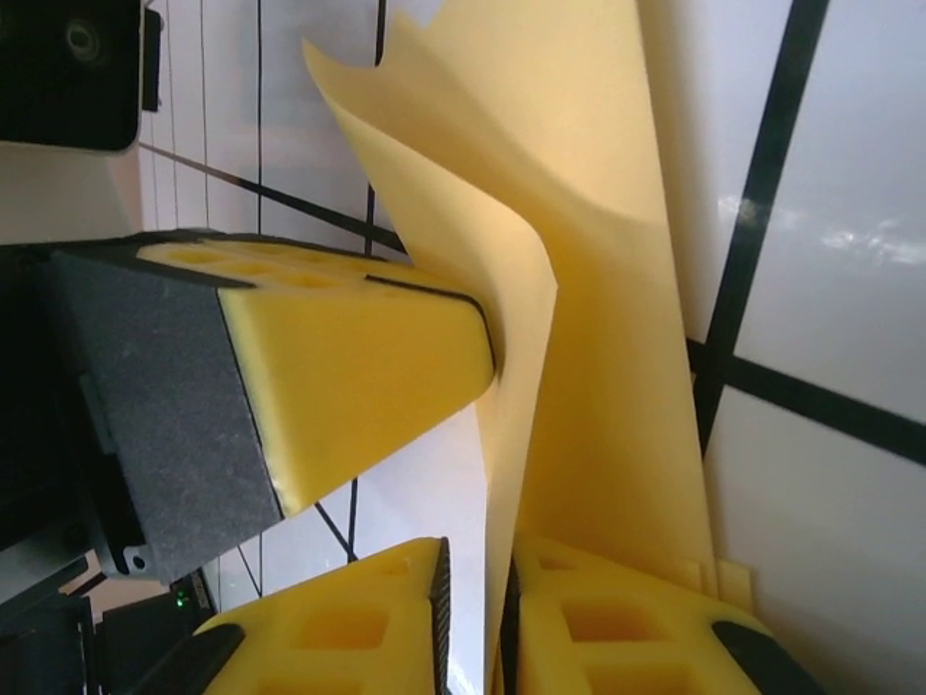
[request] Hey, is the thin yellow paper sheet @ (x=499, y=126) within 11 cm of your fingertips right now? Answer yes or no.
[reply] yes
